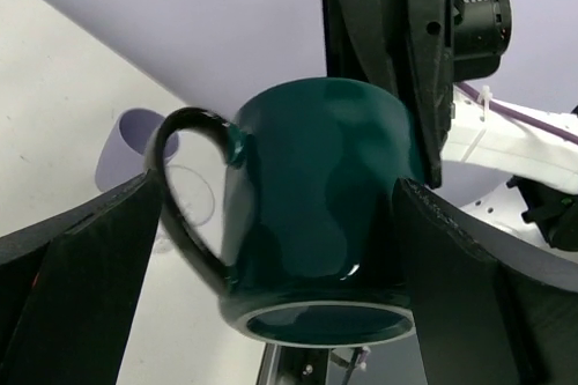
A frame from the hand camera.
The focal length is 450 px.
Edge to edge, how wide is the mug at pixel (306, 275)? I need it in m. Around 0.072 m
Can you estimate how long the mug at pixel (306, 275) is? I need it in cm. Around 10.4 cm
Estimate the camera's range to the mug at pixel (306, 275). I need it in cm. Around 13.4 cm
